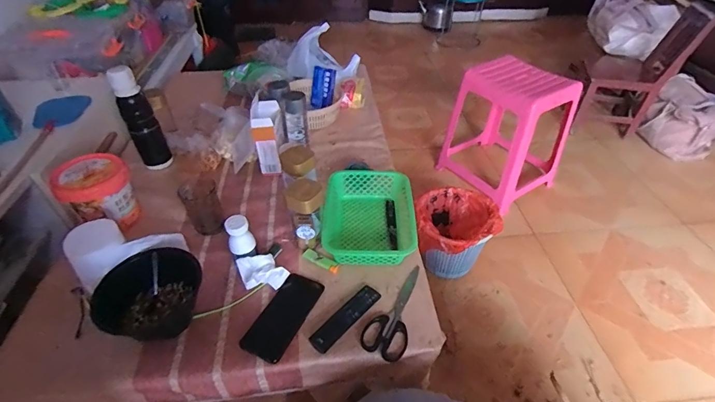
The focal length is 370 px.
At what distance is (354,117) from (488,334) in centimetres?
75.3

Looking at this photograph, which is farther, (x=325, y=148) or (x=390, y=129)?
(x=390, y=129)

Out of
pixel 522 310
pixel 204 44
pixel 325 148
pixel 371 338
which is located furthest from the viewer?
pixel 204 44

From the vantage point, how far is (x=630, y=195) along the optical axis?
58.76 inches

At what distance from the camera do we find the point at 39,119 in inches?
39.46

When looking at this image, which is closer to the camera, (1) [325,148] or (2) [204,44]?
(1) [325,148]

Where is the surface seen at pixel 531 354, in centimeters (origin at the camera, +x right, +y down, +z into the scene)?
(48.6, 42.8, 104.5)

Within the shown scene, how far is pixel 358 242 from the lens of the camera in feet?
2.591

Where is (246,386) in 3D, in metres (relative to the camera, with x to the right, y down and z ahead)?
(-0.181, 0.303, 0.614)

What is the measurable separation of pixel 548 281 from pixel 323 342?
94.6 centimetres

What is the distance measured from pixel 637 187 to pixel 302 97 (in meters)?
1.435

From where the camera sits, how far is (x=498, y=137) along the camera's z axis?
1.724 meters

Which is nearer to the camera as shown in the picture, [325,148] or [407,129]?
[325,148]

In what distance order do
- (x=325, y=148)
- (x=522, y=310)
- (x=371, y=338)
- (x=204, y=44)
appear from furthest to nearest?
(x=204, y=44) → (x=522, y=310) → (x=325, y=148) → (x=371, y=338)

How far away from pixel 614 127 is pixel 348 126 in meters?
1.500

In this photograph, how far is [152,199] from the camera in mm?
903

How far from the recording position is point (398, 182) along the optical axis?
858 millimetres

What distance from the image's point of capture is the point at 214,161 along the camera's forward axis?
0.963 metres

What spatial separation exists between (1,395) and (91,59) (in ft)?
3.276

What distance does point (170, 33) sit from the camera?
1.631m

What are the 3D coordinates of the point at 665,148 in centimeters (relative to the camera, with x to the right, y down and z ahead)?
(139.0, -23.5, 169.4)

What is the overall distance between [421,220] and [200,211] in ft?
2.021

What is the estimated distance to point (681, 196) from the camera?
1.492m
